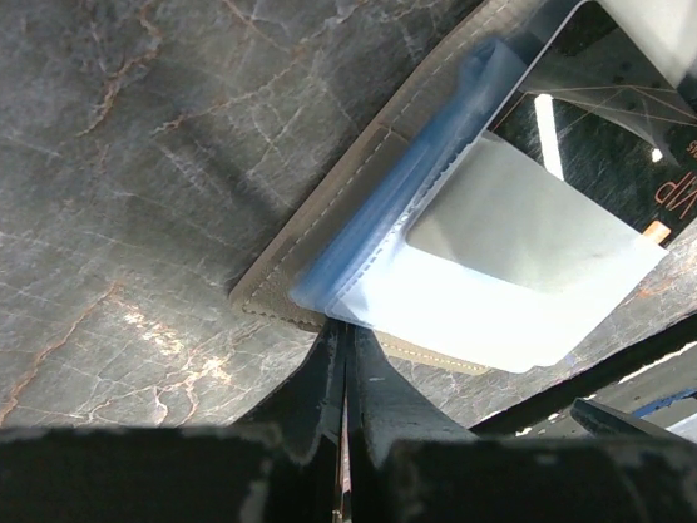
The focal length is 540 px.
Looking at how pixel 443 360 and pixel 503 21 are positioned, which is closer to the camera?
pixel 503 21

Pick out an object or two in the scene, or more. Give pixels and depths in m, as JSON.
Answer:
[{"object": "card", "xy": [616, 133], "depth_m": 0.116}]

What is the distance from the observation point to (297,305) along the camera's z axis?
138 mm

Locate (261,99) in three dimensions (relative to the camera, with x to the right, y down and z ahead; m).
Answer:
(-0.015, -0.029, 0.097)

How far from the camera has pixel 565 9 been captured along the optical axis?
98mm

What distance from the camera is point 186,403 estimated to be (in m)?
0.16

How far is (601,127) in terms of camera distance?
11.3cm

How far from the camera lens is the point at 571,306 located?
0.497ft

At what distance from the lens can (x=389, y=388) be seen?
3.74 inches

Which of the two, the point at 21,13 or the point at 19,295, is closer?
the point at 21,13

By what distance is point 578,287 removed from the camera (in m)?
0.15

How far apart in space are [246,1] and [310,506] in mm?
73

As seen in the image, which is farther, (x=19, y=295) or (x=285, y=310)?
(x=285, y=310)

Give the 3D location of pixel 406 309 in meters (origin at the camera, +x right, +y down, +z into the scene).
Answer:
(0.014, 0.012, 0.133)

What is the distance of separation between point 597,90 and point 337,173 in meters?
0.06

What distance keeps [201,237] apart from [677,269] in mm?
175

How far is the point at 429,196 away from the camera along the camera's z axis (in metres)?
0.11
